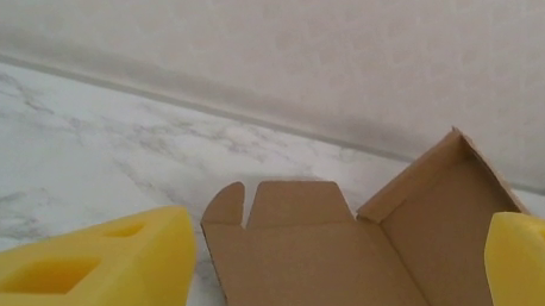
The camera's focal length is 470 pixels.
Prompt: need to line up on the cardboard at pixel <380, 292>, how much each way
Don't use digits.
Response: Right two inches and down fourteen inches

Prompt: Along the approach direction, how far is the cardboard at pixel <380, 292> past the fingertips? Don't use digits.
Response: Ten inches

